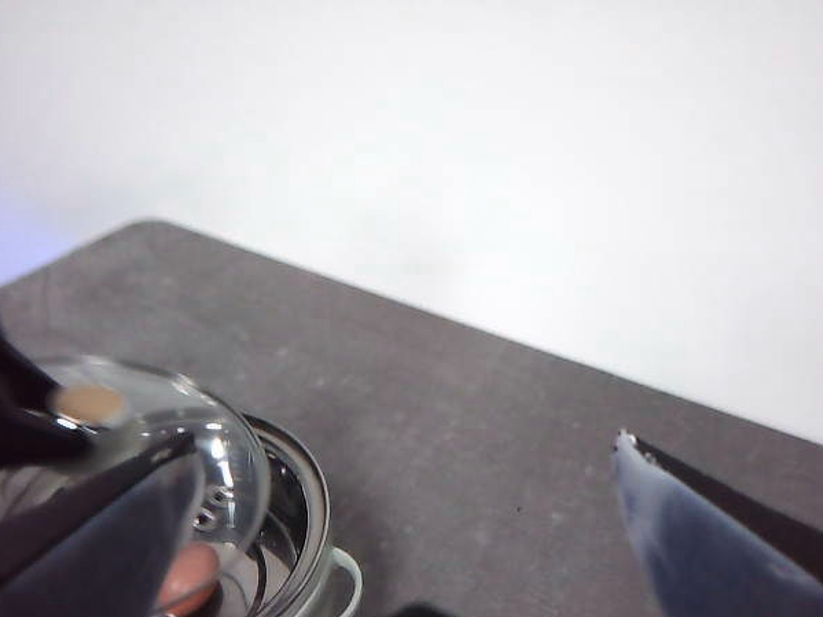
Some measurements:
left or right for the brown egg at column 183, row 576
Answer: left
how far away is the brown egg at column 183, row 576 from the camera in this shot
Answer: ~448 millimetres
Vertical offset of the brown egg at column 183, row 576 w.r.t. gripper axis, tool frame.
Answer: 257 millimetres down
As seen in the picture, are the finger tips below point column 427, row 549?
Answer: no
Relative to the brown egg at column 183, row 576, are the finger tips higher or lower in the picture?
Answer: higher
